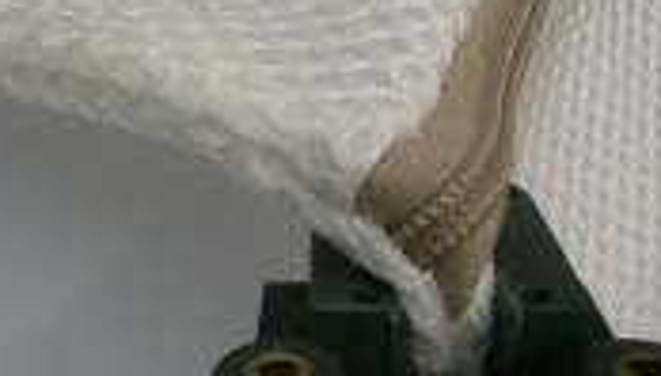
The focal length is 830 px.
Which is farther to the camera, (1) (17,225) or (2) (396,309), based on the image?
(1) (17,225)

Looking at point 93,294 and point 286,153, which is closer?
point 286,153

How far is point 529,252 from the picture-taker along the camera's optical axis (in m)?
0.086

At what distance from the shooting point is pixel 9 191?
16.8 centimetres

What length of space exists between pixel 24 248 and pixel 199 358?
4.4 cm

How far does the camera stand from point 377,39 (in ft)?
0.316

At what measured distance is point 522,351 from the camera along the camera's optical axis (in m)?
0.076

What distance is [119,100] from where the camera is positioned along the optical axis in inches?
3.54

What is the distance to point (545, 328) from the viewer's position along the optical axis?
0.076 m

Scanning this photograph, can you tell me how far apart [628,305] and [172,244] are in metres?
0.085

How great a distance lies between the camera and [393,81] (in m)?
0.092

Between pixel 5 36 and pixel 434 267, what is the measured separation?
54 millimetres

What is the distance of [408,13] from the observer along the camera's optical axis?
0.100 m

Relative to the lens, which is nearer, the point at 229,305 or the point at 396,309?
the point at 396,309

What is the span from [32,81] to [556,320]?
0.063m

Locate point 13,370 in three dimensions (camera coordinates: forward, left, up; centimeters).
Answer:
(14.8, 5.7, -3.3)

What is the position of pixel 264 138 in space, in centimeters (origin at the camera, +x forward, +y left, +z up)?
(8.6, 0.7, 0.5)

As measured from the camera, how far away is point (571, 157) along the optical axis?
15.4 centimetres

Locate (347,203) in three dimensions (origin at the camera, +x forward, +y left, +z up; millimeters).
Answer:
(84, -2, -2)

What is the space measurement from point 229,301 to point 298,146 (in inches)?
2.78

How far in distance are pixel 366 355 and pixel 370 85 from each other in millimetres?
30
